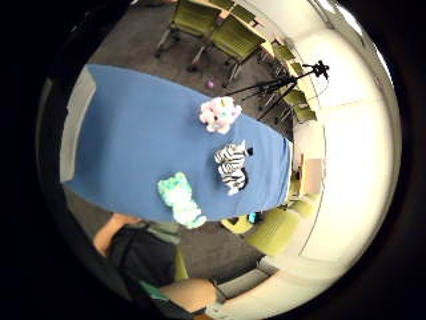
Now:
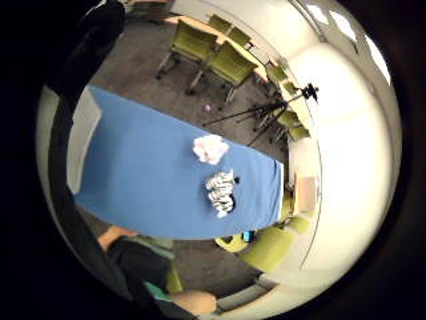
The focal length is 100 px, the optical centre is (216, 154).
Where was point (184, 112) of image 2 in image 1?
hidden
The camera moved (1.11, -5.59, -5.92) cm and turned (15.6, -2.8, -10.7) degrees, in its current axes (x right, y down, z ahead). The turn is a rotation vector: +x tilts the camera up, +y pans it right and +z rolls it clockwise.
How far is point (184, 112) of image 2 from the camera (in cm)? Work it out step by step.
Match in image 1: hidden, so can't triangulate
Depth by eye ≈ 124.1 cm
